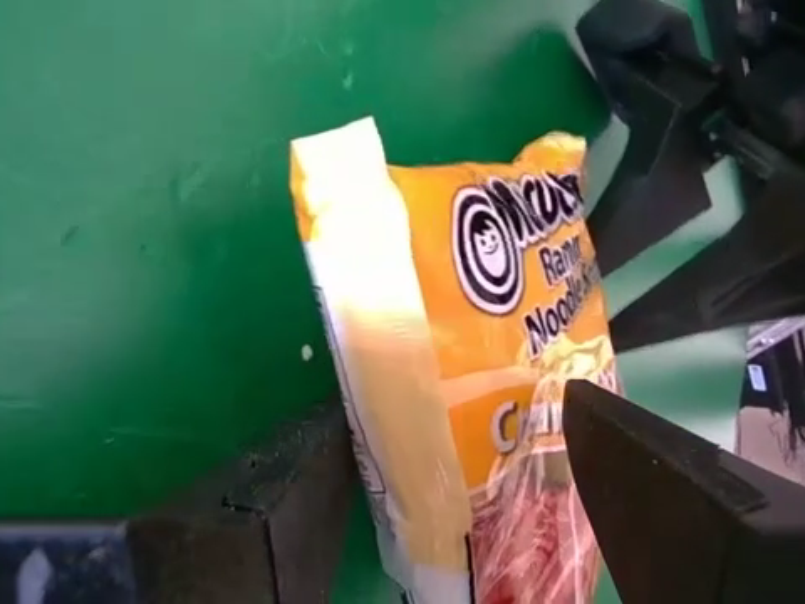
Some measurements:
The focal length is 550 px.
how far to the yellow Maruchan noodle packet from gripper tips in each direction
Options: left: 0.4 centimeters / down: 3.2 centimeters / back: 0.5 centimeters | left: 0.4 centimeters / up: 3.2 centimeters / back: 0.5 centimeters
left: 0.4 centimeters / up: 3.2 centimeters / back: 0.5 centimeters
